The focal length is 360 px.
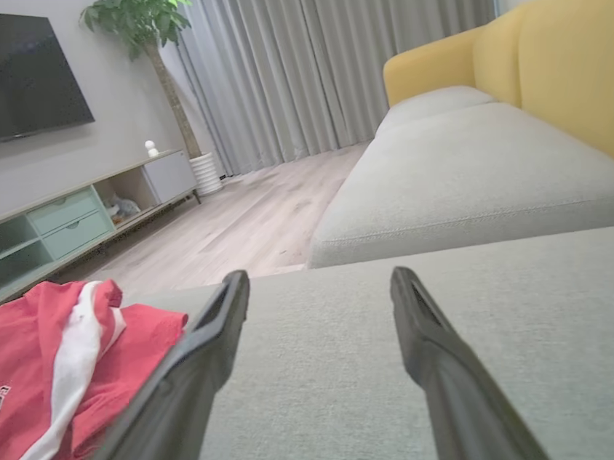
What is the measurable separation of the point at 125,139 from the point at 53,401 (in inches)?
118.05

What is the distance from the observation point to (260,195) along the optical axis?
8.761ft

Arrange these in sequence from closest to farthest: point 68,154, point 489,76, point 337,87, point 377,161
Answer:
point 377,161, point 489,76, point 68,154, point 337,87

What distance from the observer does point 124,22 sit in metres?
2.82

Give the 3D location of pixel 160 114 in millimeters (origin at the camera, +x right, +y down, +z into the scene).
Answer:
(-1296, -1022, 3267)

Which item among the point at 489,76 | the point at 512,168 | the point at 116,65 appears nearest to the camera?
the point at 512,168

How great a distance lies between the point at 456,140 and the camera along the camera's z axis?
87.8cm

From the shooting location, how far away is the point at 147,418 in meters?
0.07

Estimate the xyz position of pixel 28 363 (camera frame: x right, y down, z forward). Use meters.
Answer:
(-0.246, 0.118, 0.308)

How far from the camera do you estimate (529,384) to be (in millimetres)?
203

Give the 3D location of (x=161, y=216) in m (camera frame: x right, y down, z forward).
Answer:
(-1.226, -0.107, 3.064)

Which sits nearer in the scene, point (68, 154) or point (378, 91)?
point (68, 154)

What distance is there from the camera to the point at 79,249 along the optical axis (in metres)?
2.06

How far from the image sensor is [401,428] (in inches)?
7.96

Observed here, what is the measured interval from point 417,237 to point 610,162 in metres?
0.34

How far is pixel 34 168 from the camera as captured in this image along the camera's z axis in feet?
7.31

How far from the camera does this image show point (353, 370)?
0.26 meters

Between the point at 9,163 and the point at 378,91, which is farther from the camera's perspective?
the point at 378,91

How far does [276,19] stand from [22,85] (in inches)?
81.83

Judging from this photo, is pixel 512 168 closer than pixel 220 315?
No

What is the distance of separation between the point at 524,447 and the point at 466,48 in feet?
8.99

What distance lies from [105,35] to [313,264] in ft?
10.20
